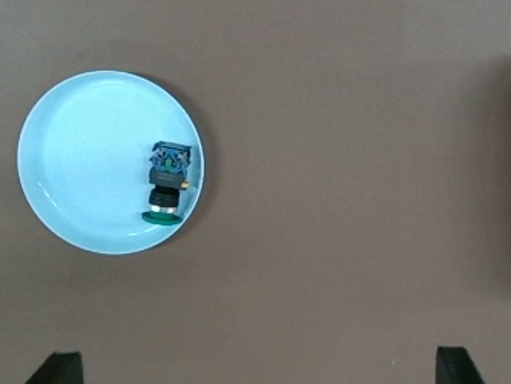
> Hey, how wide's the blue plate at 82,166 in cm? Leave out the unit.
18.4
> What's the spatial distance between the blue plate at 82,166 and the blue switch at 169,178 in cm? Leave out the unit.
9.9
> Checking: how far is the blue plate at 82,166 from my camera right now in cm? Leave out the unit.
60.2
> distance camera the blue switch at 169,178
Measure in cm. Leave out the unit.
57.6
